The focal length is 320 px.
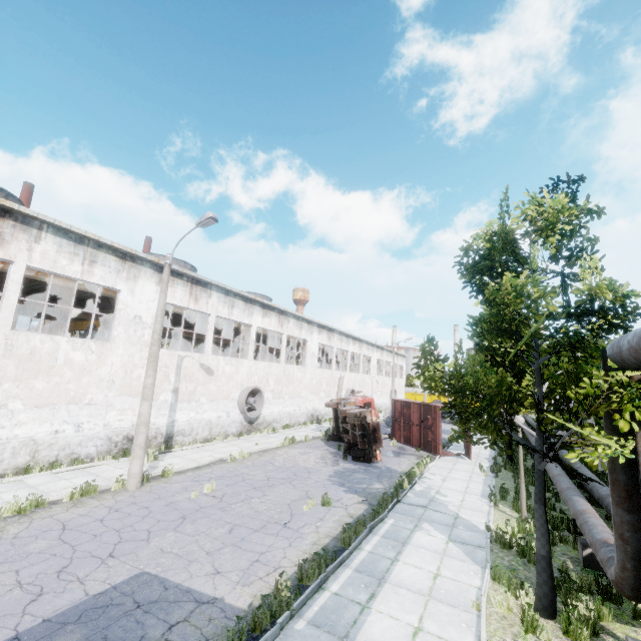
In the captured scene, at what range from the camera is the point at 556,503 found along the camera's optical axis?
42.5ft

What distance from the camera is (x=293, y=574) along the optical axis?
7.16 m

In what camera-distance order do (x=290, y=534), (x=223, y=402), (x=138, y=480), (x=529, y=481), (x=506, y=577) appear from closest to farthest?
(x=506, y=577) < (x=290, y=534) < (x=138, y=480) < (x=529, y=481) < (x=223, y=402)

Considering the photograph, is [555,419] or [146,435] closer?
[555,419]

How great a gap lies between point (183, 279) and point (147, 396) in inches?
348

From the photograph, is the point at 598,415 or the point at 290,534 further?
the point at 290,534

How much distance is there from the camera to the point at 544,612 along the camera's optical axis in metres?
6.27

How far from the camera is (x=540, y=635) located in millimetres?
5816

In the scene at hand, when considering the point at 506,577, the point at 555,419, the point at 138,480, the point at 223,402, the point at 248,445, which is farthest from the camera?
the point at 223,402

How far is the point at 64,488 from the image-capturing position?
11.2 meters

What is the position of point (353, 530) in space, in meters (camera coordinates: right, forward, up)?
(0.92, 9.06, -5.93)

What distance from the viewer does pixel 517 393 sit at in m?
6.99

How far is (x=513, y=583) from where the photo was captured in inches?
275

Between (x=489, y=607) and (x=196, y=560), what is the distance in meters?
6.37

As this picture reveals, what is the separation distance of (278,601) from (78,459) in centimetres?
1201

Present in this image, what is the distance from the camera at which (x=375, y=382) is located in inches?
1865

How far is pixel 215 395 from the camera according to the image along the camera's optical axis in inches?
819

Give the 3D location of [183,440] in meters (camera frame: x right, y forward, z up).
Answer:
(-7.93, 18.59, -6.94)

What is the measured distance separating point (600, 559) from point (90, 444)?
704 inches

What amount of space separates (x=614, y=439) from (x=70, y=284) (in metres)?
21.3

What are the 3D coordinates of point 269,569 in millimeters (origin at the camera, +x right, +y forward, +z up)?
(-1150, 7289, -5660)

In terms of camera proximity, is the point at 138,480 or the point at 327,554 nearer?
the point at 327,554

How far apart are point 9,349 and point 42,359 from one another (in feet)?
3.64
